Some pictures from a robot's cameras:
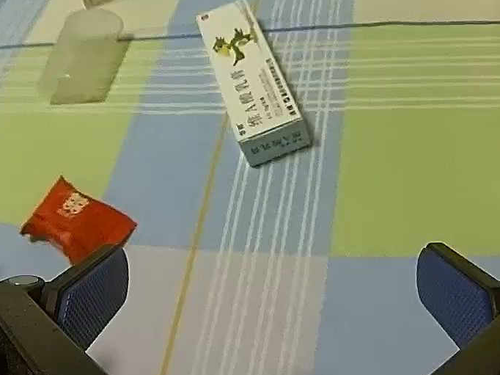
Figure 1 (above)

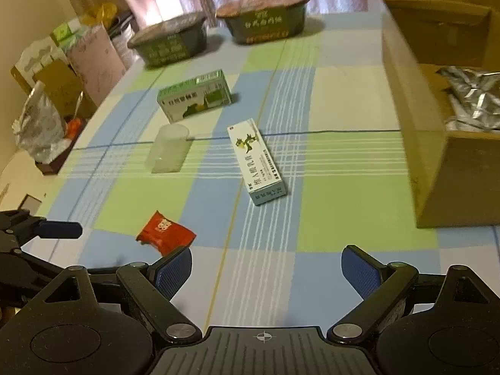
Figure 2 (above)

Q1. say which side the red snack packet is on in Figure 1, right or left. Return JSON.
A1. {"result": "left"}

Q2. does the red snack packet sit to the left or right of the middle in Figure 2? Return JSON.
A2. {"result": "left"}

